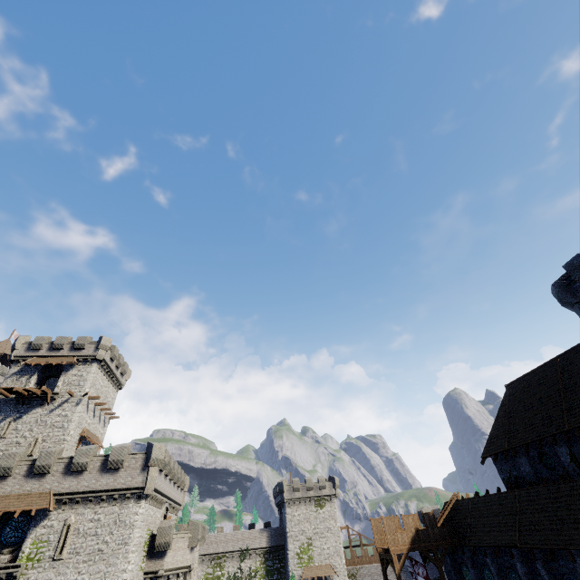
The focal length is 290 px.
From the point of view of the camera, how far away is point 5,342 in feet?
231

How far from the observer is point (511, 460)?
24922mm

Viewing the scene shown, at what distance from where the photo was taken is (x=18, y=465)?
25.9m

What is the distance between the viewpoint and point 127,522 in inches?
980

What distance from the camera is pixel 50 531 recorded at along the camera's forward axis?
23859mm

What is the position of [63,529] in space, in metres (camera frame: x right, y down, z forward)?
(-18.66, 19.79, 23.94)

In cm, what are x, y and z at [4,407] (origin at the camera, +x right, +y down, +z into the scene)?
(-3323, 1368, 3381)

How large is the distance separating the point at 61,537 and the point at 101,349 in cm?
2106

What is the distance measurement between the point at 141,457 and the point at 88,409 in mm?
14727

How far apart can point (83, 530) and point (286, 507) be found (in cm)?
3887

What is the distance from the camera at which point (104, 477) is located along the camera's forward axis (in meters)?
26.3

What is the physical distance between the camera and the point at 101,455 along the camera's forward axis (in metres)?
27.4

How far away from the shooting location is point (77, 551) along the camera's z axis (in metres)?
23.3

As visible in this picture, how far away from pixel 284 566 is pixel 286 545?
3.99m

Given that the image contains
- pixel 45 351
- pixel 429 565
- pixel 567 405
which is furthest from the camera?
pixel 429 565

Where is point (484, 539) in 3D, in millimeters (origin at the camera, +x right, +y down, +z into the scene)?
(15784, 20272, 23547)

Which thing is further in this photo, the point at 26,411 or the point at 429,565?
the point at 429,565

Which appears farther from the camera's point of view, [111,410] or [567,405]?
[111,410]

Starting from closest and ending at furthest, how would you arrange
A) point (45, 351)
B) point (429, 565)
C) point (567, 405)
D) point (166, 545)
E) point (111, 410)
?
point (567, 405), point (166, 545), point (45, 351), point (111, 410), point (429, 565)

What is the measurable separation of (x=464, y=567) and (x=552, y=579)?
9.80 m

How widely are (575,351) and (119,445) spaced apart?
133 ft

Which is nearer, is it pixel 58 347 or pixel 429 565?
pixel 58 347

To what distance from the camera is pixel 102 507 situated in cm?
2527
